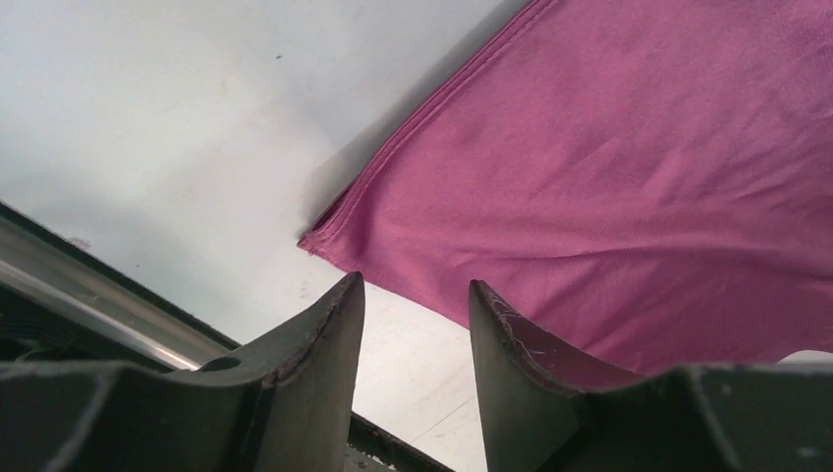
Would the hand remain short of the fabric at (602, 177) following a 60mm forward move along its axis? True or false?
True
Do I correct left or right to get aligned with the fabric at (602, 177)? Reply in plain English.
Aligning the TCP with the fabric at (602, 177) requires a shift to the right.
